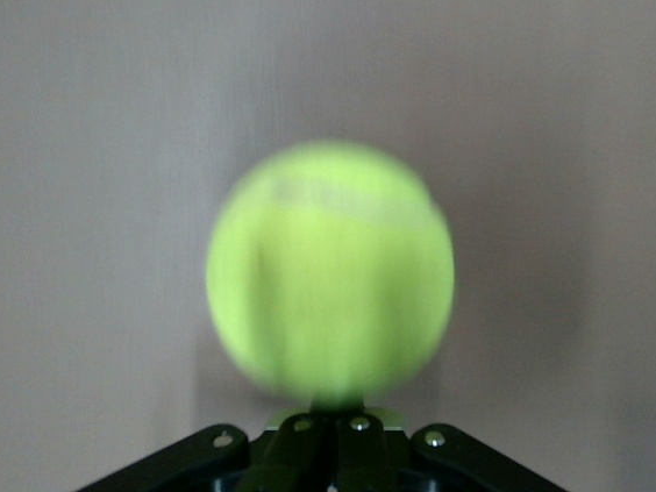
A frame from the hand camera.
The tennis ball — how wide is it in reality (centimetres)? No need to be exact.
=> 7 cm.
